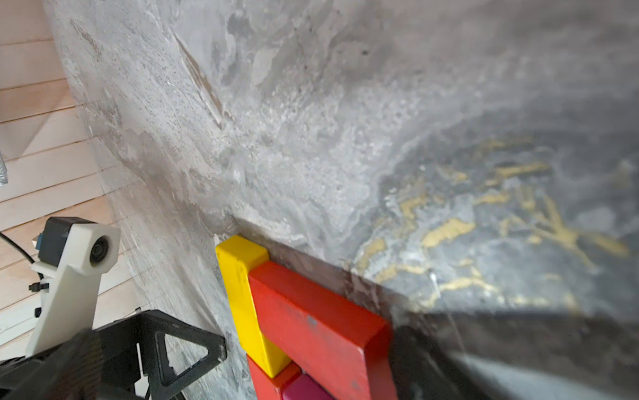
Which has the larger distance to the camera, the yellow brick seen at x=242, y=294 or point x=21, y=232?
Point x=21, y=232.
How much larger is the depth of point x=276, y=21 than that of point x=446, y=86 (inches)?
Approximately 0.9 inches.
Out of point x=191, y=224 and point x=223, y=375, which is closer in?
Point x=191, y=224.
Tell me how far it is between the yellow brick seen at x=242, y=294 and point x=21, y=232. Use inches.
Approximately 25.2 inches.
Depth to point x=238, y=220, please. Use inches.
Approximately 6.4 inches.
distance from camera to point x=417, y=360 (inches)?
Approximately 3.7 inches.
Estimate how far point x=223, y=375 lies from point x=417, y=360 in the physical scene. Use inches.
Approximately 9.9 inches.
